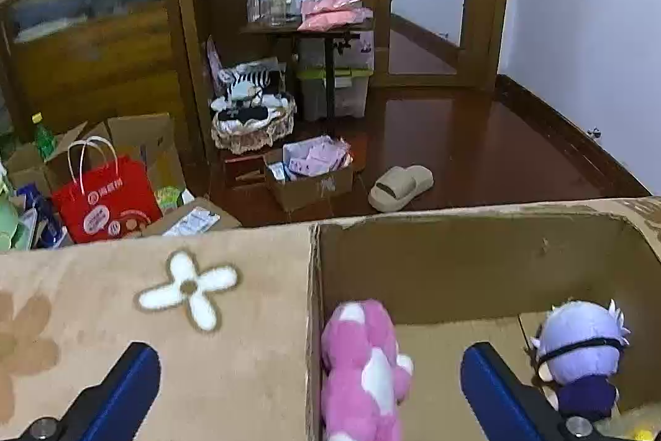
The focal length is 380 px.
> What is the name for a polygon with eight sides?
A polygon with eight sides is called an octagon.
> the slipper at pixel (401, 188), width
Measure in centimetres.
11.2 cm.
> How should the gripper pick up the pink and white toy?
Gently, around its soft body.
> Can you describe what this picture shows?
A two-fingered gripper reaches over a flowered beige cover and an open cardboard box holding soft toys, with a cluttered room with a dark, shiny floor beyond.
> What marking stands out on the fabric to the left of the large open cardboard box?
It has a white four-petalled flower with a brown centre and outline.
